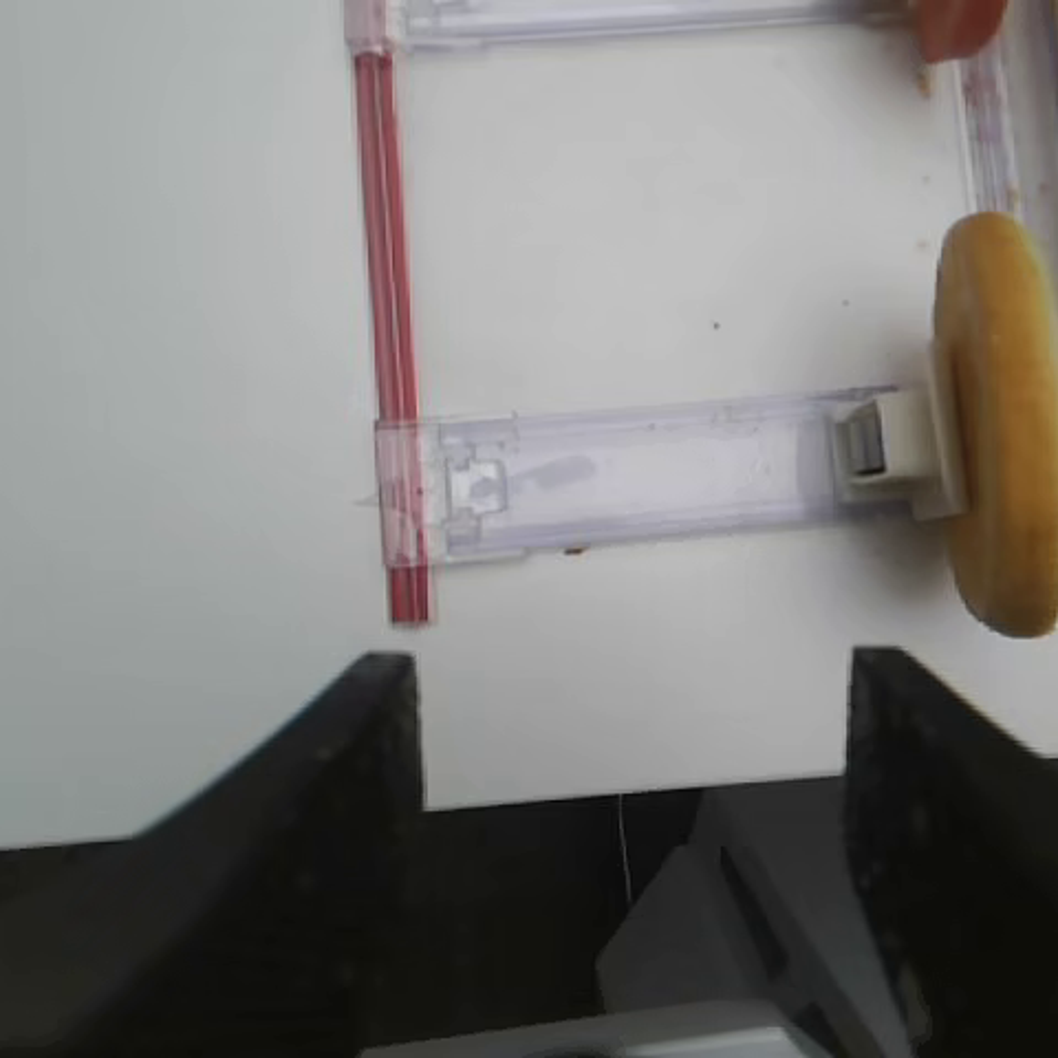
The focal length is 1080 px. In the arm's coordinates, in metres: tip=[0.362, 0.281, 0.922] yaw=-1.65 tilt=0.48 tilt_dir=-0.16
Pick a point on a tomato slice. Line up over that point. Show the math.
Tomato slice: pixel (946, 34)
Spot straight below the gripper: (601, 645)
Gap right in the picture ≈ 0.085 m
Gap up in the picture ≈ 0.150 m
Picture right, in the arm's axes = (cos(yaw), sin(yaw)) = (cos(-1.65), sin(-1.65)) = (-0.079, -0.997)
Picture up, in the arm's axes = (-sin(yaw), cos(yaw)) = (0.997, -0.079)
Move = gap right × picture right + gap up × picture up = 0.085 × (-0.079, -0.997) + 0.150 × (0.997, -0.079) = (0.143, -0.097) m
Goal = tip + move = (0.362, 0.281) + (0.143, -0.097) = (0.505, 0.184) m
Length of the move = √(0.143² + (-0.097)²) = 0.173 m
Lined up already (within 0.02 m)? 0.173 ≥ 0.02, so no
